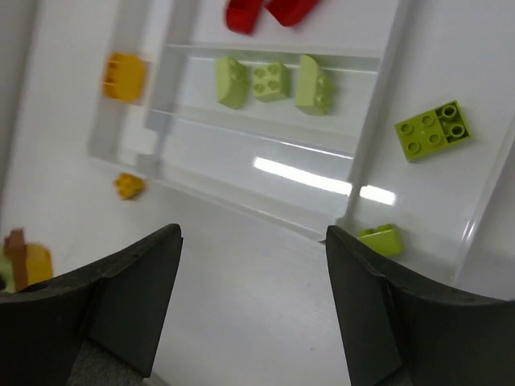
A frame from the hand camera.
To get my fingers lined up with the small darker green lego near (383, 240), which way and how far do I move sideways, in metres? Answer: 0.098 metres right.
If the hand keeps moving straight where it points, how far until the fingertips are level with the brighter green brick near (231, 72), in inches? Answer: Around 8.8 inches.
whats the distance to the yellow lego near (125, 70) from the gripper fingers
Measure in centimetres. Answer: Around 36.7 centimetres.
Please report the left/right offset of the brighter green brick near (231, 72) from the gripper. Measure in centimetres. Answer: 3.0 centimetres left.
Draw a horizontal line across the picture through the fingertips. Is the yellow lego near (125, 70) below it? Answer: No.
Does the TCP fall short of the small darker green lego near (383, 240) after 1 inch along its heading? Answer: Yes.
